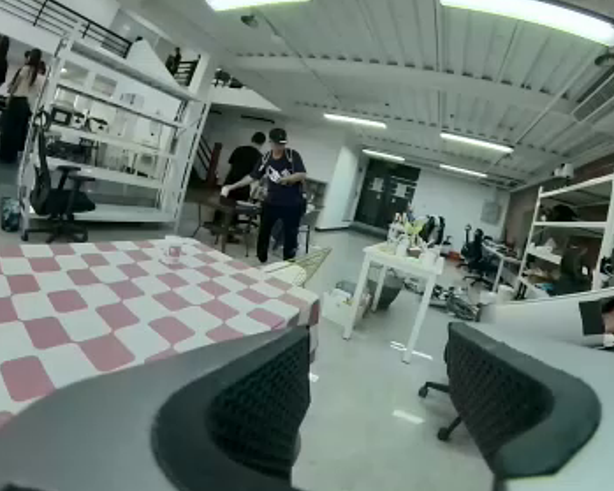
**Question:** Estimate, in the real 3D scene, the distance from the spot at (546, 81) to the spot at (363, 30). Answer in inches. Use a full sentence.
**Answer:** The spot at (363, 30) lies at a distance from the spot at (546, 81) of about 84.0 in.

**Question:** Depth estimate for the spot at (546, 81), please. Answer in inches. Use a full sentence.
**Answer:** The depth of the spot at (546, 81) is 67.4 in.

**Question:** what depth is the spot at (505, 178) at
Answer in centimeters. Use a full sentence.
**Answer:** The spot at (505, 178) has a depth from the camera of 434.3 cm.

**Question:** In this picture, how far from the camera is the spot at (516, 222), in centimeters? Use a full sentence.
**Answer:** The depth of the spot at (516, 222) is 429.4 cm.

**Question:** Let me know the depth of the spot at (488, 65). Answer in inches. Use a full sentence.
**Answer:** The range from the camera to the spot at (488, 65) is 77.4 in.

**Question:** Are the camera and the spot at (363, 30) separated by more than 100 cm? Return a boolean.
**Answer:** true

